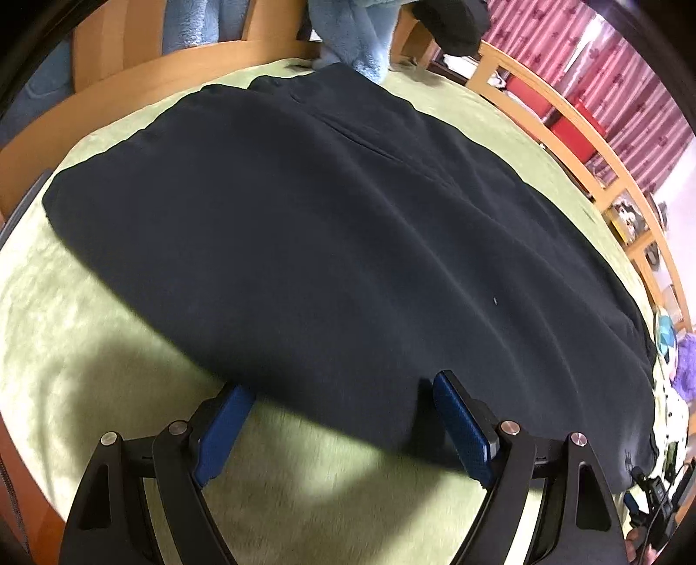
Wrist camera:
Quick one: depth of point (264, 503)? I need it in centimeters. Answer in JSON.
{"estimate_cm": 8.1}

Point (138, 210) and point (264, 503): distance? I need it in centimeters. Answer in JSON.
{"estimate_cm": 15.1}

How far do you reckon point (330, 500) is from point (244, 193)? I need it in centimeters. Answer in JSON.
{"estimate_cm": 15.7}

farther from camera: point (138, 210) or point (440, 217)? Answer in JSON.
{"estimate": "point (440, 217)"}

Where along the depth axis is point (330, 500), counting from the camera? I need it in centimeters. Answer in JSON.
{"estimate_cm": 8.9}

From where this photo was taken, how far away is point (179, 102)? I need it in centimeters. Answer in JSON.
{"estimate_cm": 14.0}

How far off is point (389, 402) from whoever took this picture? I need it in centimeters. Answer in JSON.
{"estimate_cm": 11.2}

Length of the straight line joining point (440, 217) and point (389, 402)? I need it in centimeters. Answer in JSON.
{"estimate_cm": 13.0}

